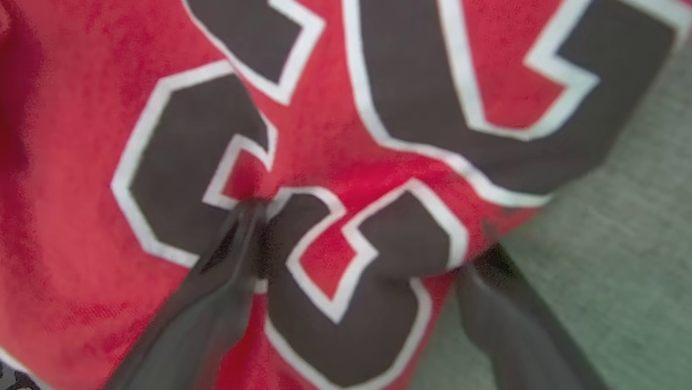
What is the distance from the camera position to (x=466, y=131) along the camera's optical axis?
7.6cm

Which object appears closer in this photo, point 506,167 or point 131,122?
point 506,167

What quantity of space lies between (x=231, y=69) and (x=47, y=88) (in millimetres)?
59

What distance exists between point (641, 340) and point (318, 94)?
0.07 m

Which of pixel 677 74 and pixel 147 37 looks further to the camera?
pixel 147 37

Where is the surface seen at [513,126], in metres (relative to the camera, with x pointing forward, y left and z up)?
(0.072, -0.027, 0.011)

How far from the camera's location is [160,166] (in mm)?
108

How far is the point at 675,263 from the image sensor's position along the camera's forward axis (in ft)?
0.23

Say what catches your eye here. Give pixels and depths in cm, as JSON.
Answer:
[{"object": "garment", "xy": [82, 43], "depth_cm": 11.2}]

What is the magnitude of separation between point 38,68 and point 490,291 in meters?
0.13

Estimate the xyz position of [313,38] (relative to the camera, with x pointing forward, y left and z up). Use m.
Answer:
(0.082, 0.006, 0.029)

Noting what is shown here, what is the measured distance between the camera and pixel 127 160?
4.37 inches

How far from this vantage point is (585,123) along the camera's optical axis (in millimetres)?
69

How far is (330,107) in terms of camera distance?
0.09 m

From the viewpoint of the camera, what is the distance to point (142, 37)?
105 millimetres

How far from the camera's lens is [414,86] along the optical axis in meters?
0.08

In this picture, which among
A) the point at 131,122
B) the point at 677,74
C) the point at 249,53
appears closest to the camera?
the point at 677,74

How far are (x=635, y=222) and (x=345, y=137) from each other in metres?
0.05
